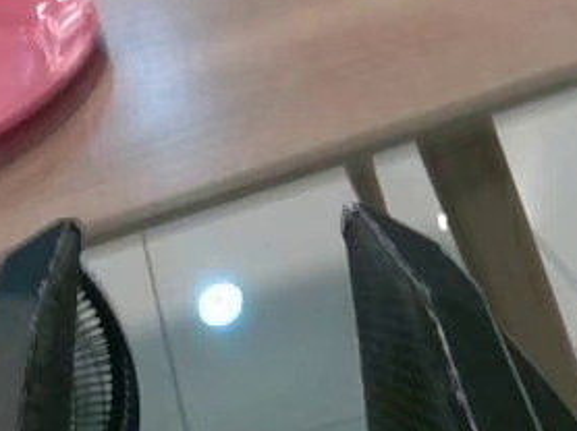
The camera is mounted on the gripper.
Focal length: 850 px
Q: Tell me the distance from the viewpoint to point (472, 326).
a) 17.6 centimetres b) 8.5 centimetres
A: b)
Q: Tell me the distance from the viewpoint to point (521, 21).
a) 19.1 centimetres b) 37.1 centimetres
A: b)
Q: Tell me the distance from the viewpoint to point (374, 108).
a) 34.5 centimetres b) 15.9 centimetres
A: a)
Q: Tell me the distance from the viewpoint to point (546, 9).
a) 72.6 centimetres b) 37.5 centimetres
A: b)
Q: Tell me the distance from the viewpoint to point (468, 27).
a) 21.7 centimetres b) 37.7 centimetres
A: b)
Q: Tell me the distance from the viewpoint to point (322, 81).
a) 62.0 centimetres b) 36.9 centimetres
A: b)
